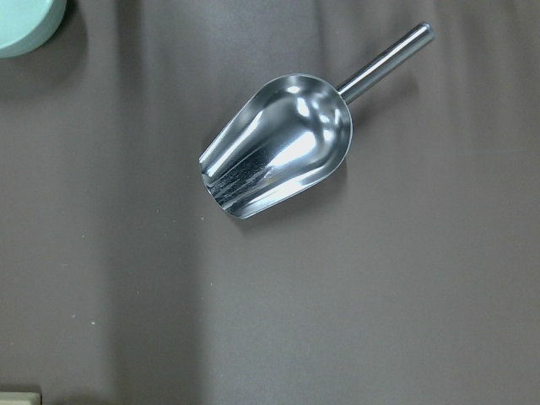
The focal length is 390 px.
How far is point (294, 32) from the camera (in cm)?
38.3
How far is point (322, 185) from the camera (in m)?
0.379
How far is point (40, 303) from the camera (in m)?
0.372
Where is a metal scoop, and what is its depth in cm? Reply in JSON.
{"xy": [288, 139], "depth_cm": 35.7}
